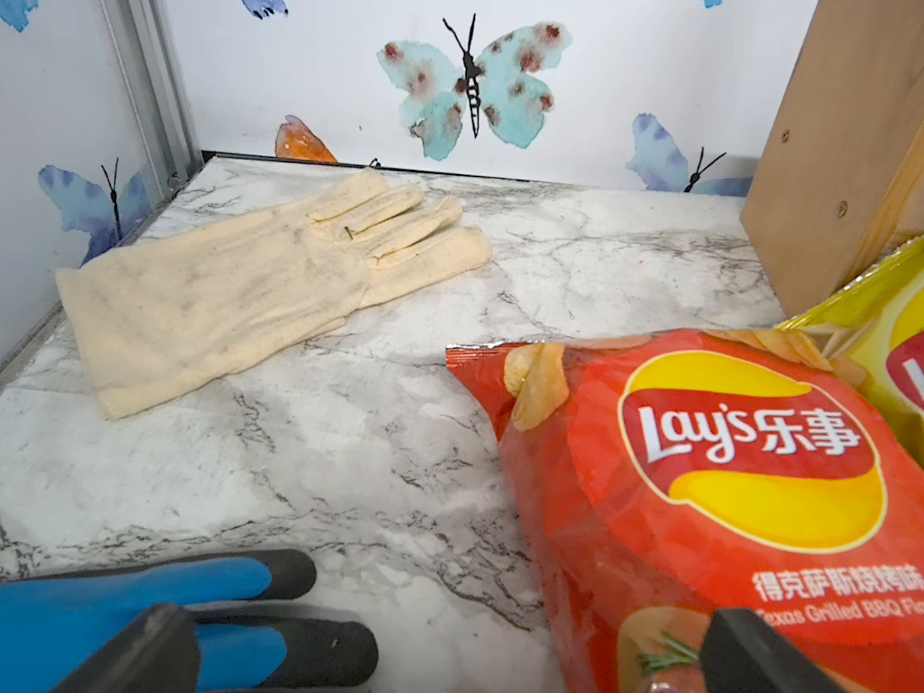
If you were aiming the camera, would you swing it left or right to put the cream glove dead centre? Left
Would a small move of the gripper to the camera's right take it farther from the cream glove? Yes
